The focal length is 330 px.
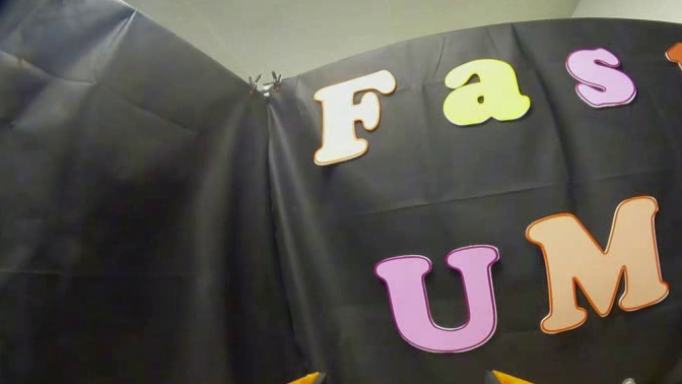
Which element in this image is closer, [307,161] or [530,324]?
[530,324]

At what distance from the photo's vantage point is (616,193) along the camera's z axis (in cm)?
57.9

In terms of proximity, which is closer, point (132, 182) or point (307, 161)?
point (132, 182)

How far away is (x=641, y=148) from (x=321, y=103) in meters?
0.98

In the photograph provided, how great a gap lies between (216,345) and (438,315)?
53.9 centimetres

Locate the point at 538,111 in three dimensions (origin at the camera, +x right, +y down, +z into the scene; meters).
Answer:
(0.504, -0.261, 0.721)

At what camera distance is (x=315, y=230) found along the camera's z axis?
0.94 metres

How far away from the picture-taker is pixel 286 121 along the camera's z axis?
110.0cm

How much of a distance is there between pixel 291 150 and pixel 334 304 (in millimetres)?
557

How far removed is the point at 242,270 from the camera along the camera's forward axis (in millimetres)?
783

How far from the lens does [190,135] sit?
0.75 m

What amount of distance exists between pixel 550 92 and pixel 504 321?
0.70 m

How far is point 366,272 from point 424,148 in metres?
0.41

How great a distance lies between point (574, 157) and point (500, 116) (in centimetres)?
23.2

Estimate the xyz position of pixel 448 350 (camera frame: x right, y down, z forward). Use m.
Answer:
(0.255, 0.449, 0.687)

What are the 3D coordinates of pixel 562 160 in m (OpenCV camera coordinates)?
(0.537, -0.107, 0.664)

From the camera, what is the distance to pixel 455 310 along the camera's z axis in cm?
70.7

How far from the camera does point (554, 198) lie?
654 millimetres

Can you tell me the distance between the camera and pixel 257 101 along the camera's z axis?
3.624ft

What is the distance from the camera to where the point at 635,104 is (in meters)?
0.59

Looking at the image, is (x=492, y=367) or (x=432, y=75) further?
(x=432, y=75)

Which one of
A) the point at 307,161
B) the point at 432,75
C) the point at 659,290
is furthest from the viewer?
the point at 307,161

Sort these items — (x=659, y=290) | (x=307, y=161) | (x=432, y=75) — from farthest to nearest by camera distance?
(x=307, y=161), (x=432, y=75), (x=659, y=290)
